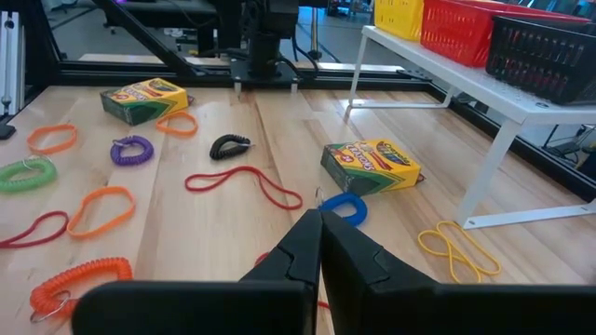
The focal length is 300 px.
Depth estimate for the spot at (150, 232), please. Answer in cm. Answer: 27.0 centimetres
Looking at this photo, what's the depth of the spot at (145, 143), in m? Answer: 0.372 metres
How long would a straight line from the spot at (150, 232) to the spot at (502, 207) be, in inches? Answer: 15.2 inches
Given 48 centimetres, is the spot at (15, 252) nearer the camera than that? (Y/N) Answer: Y
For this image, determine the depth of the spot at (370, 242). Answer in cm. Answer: 7.8 centimetres
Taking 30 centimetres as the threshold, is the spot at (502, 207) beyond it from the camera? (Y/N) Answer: Y
